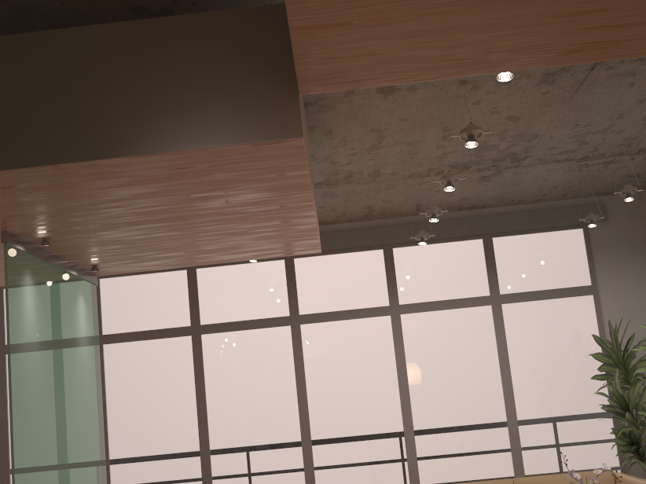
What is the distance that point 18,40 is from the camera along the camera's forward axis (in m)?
2.89

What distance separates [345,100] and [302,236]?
0.87 m

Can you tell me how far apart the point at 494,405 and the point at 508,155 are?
256 cm

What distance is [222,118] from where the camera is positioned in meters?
2.79

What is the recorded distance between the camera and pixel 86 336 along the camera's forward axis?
4525mm

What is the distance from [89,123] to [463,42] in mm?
1471

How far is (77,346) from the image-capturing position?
14.2 ft

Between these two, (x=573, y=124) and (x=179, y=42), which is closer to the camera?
(x=179, y=42)

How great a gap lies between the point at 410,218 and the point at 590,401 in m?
2.55

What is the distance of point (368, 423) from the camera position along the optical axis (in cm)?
676

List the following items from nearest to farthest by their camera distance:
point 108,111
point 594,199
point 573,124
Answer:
point 108,111 → point 573,124 → point 594,199

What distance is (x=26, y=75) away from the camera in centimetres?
286

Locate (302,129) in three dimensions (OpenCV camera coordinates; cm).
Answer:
(-8, -44, 277)

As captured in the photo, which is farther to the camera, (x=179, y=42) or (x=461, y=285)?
(x=461, y=285)

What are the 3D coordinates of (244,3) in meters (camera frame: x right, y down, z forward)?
(-0.35, -1.07, 3.24)

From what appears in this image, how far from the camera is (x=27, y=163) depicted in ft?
9.10

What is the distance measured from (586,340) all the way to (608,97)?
9.82ft

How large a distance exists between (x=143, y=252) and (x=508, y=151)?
2.96 meters

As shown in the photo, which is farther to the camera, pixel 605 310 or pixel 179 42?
pixel 605 310

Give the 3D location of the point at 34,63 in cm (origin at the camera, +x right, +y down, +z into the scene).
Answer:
(-117, -72, 287)

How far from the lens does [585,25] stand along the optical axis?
8.22ft

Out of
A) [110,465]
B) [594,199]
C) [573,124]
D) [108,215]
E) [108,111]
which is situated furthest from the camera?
[594,199]

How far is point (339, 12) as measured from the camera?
2259 mm
